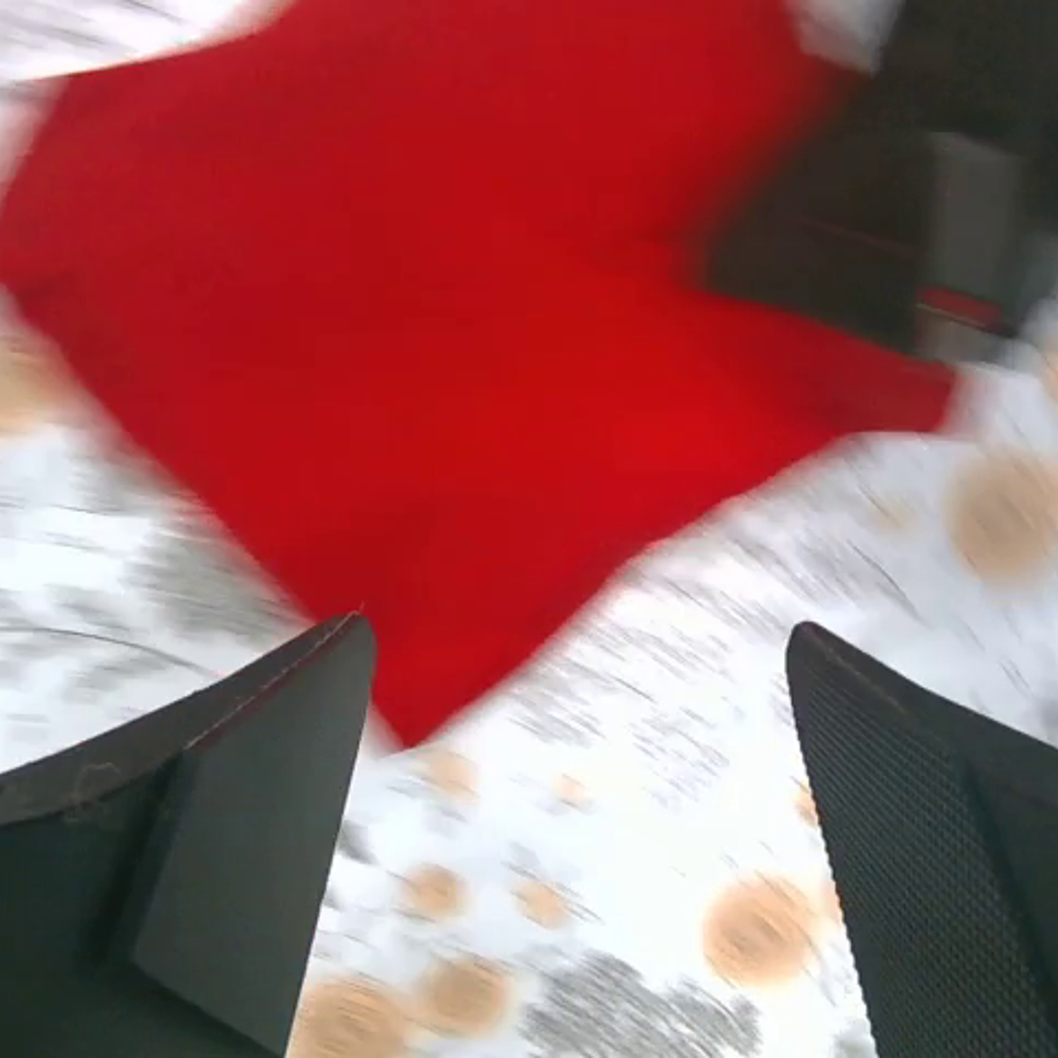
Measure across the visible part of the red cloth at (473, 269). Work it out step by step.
Actual size ≈ 23.8 cm
Opposite edges: (159, 460), (815, 62)
Size in pixels = √((815 - 159)² + (460 - 62)²) = 767 px
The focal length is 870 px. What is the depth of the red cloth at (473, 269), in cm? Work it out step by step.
Distance = focal length × actual size / size in pixels = 870 × 23.8 / 767 = 27.0 cm
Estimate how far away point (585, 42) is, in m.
0.26
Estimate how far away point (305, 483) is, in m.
0.27
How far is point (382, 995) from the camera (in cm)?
29.2
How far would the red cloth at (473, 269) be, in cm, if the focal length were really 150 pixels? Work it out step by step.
Distance = focal length × actual size / size in pixels = 150 × 23.8 / 767 = 4.7 cm
